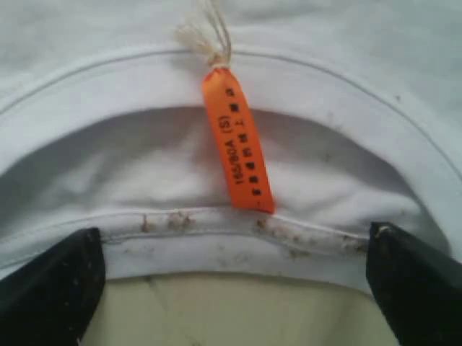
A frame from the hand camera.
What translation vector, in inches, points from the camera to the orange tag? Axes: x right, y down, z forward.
[0.0, -0.5, 4.2]
